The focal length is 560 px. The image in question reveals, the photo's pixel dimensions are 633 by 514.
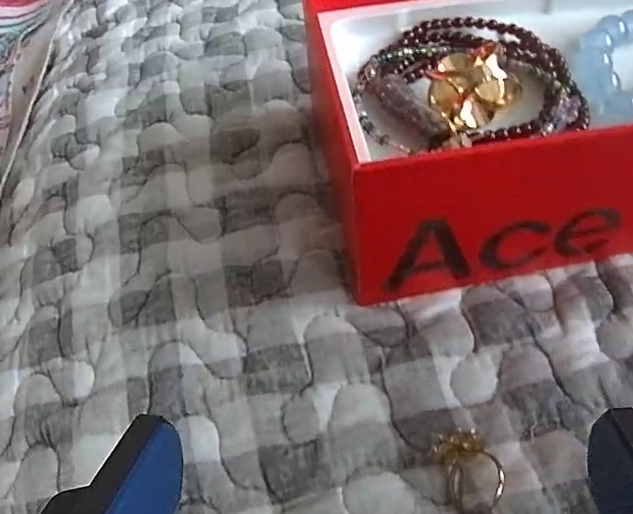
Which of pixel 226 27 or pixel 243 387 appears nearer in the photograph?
pixel 243 387

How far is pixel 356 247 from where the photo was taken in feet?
0.589

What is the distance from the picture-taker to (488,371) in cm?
18.2

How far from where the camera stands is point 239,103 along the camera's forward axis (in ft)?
0.842

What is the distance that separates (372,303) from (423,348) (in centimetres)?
2.2

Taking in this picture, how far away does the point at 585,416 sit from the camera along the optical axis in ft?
0.555

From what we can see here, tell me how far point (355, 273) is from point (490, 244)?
0.127 feet

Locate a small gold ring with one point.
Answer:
(467,466)

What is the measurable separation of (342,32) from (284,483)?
0.140 metres

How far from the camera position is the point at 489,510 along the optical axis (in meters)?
0.154

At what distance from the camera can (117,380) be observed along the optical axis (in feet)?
0.614

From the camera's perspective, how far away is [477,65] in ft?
0.626

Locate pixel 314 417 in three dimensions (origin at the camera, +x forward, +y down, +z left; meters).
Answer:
(0.176, 0.043, 0.001)

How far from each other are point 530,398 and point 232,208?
0.370 feet

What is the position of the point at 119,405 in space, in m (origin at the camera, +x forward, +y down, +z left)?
(0.182, 0.042, 0.056)

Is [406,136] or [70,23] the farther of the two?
[70,23]

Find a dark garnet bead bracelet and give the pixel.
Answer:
[435, 58]

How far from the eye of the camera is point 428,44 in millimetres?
212

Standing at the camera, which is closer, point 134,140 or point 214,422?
point 214,422

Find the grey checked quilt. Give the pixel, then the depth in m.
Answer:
(207,259), 0.211 m
